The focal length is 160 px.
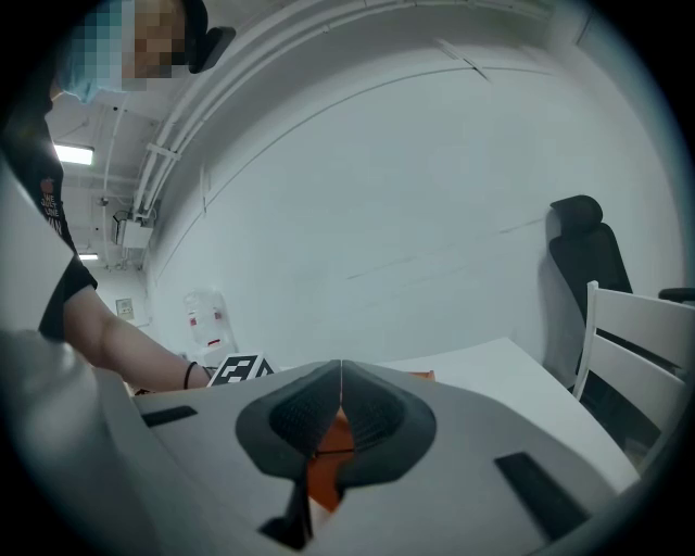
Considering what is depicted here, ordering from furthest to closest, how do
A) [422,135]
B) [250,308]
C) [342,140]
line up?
1. [250,308]
2. [342,140]
3. [422,135]

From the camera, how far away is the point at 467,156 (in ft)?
1.804

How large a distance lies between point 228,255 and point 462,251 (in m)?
1.445

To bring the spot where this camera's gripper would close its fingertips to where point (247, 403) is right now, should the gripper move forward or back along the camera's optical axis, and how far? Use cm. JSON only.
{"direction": "back", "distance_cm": 5.3}

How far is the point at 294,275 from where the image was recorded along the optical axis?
0.870 meters

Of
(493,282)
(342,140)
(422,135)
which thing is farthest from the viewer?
(342,140)

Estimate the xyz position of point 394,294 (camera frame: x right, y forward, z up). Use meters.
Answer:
(0.210, 0.705, -0.081)

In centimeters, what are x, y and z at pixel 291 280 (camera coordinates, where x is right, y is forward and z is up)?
(-30.7, 87.9, -2.3)

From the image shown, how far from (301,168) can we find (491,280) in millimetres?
1111

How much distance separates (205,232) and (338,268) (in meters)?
1.349

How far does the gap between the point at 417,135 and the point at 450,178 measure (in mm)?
281

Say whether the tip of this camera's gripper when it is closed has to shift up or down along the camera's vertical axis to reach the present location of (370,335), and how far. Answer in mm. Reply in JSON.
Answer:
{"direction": "down", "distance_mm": 225}

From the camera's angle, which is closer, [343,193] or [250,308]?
[343,193]

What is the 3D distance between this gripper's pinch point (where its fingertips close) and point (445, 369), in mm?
399

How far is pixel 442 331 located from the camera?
25.16 inches

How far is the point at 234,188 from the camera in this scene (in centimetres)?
103.5

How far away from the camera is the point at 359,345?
0.768 meters

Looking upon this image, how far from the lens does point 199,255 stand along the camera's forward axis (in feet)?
4.089

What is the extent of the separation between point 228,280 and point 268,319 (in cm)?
48.5

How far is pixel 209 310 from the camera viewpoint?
1.027 metres

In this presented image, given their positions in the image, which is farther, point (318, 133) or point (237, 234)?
point (237, 234)

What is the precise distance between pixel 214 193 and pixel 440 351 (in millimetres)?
1992

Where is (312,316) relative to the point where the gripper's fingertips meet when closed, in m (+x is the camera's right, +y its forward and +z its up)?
(-0.179, 0.741, -0.160)

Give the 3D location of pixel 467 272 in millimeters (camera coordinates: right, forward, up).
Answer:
(502, 596, 19)

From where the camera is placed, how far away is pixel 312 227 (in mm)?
820

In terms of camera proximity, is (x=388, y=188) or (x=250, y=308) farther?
(x=250, y=308)

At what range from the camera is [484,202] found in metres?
0.548
